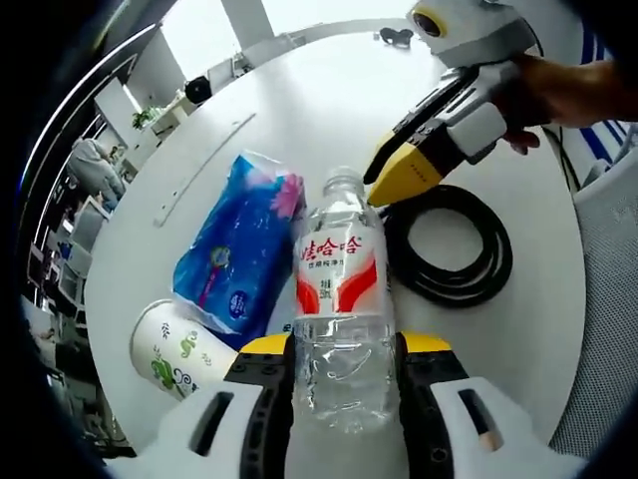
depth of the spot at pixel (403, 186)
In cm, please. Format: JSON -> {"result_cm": 11.3}
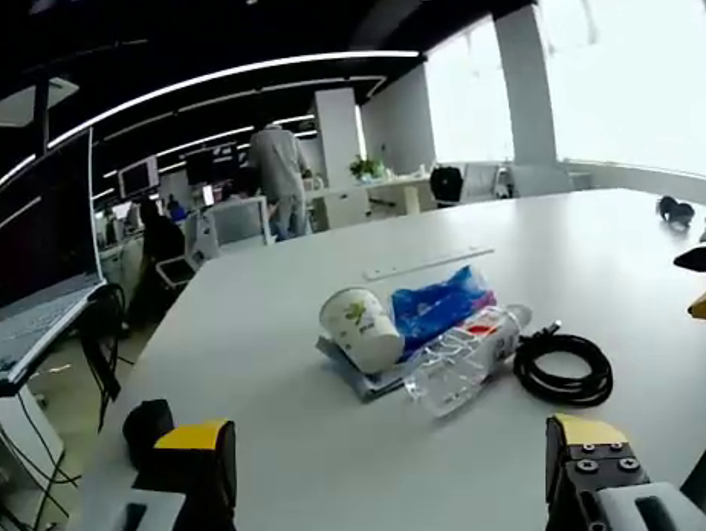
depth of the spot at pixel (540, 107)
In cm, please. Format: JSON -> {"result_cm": 243.8}
